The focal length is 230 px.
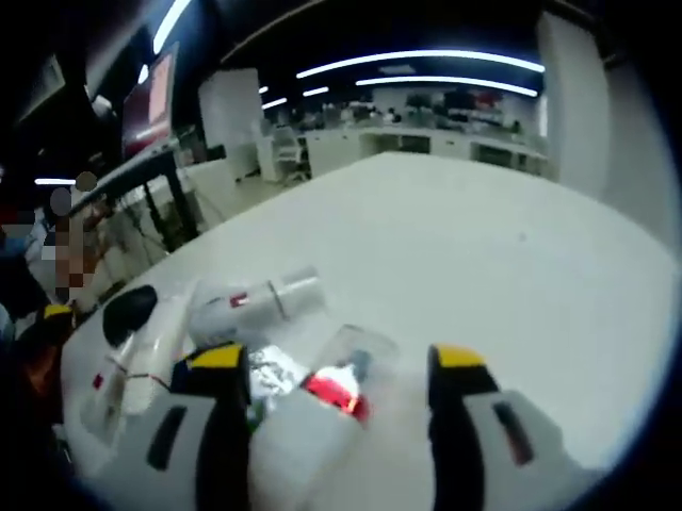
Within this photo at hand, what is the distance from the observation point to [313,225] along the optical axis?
337 mm

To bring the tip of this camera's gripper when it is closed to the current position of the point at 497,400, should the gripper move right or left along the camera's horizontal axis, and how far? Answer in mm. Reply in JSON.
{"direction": "right", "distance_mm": 45}

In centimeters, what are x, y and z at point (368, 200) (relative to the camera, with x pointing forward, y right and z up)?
(40.0, 5.3, 9.6)

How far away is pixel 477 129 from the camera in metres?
3.44

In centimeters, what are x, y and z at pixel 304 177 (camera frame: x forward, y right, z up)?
(337.0, -55.3, 119.8)

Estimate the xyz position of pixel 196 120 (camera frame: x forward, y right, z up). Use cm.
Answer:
(340.6, -302.9, 281.0)

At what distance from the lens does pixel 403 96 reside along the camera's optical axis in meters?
3.74

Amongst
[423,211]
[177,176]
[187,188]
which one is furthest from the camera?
[187,188]

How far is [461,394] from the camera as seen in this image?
62 mm

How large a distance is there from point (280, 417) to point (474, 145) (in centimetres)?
249.1

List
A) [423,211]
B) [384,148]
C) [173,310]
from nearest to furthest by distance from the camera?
[173,310] < [423,211] < [384,148]

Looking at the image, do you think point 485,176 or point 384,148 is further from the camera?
point 384,148

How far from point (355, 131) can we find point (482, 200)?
7.802 ft

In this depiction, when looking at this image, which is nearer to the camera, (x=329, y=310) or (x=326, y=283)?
(x=329, y=310)

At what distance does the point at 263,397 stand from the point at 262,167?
399.0cm

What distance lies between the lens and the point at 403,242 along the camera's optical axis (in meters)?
0.27

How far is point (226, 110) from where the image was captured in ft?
10.91

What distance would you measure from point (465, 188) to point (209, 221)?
1.87 meters

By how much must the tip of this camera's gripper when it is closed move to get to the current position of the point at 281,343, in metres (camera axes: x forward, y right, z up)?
(0.038, -0.057, -0.018)

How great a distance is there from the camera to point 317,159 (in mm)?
2771

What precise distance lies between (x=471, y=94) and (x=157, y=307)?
527.5cm

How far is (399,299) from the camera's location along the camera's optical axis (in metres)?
0.19

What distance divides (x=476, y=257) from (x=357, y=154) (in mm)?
2541

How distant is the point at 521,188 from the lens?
42.8 centimetres

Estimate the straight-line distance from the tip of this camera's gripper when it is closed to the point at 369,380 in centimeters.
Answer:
3.3

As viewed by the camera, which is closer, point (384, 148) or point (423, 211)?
point (423, 211)

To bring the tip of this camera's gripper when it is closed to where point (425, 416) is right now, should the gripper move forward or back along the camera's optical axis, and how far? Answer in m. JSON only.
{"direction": "back", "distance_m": 0.025}
